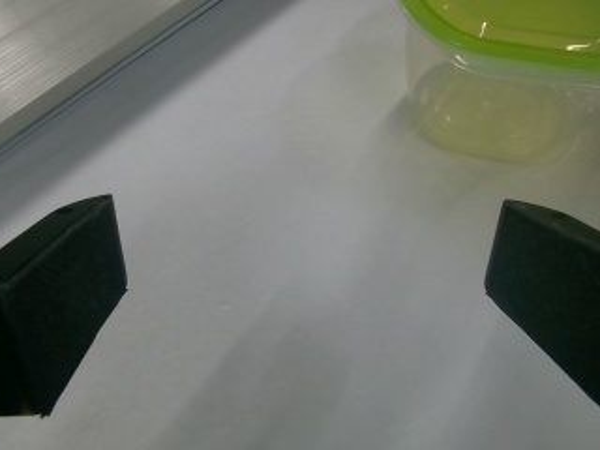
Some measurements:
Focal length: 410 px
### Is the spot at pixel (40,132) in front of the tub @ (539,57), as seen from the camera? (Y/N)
N

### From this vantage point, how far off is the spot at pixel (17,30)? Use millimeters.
230

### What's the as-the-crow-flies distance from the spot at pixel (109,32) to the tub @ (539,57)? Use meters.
0.211

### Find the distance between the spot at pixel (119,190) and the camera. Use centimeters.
18.2

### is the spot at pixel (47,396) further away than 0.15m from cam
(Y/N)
N

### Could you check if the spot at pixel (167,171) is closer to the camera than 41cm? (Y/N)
Y

